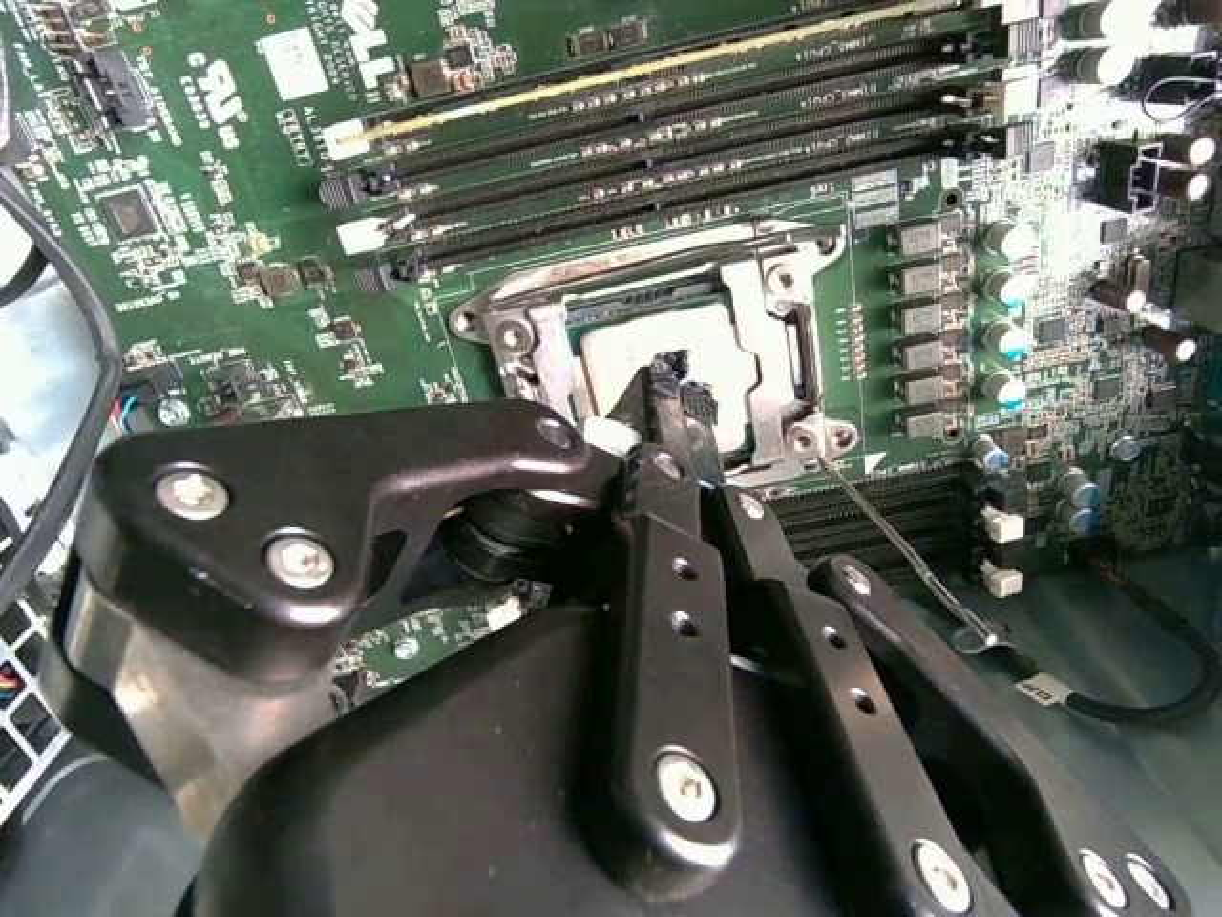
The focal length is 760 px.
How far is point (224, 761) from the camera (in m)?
0.067
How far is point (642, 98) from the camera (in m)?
0.173
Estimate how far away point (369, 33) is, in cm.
16.7
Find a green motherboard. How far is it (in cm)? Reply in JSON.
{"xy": [329, 205], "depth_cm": 16.7}
